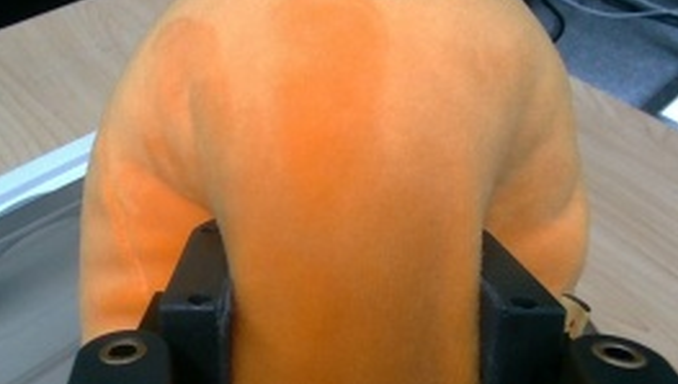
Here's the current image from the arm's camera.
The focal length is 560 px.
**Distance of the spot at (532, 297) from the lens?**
8 centimetres.

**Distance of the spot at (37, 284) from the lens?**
30 centimetres.

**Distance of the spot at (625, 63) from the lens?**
168 centimetres.

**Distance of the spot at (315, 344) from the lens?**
8 centimetres.

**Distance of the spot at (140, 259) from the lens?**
10 centimetres.

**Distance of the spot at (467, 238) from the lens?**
8 centimetres.

